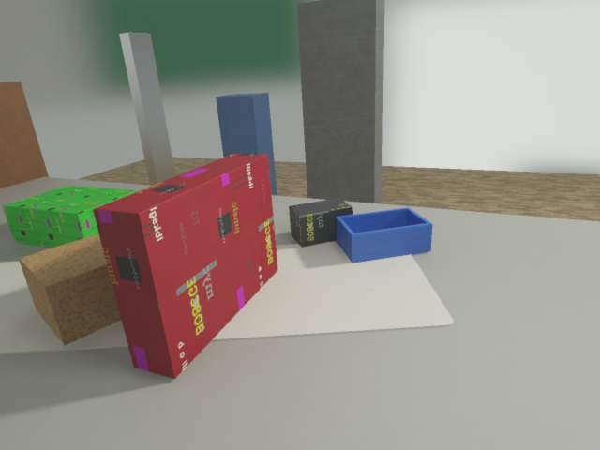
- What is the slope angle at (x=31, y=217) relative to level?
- roughly 90°
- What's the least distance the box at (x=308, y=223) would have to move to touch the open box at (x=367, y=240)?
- roughly 6 millimetres
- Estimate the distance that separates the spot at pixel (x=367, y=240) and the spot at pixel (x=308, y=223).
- roughly 95 millimetres
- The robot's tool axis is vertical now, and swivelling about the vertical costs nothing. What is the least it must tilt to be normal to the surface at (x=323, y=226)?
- roughly 90°
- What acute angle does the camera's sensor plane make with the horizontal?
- roughly 69°
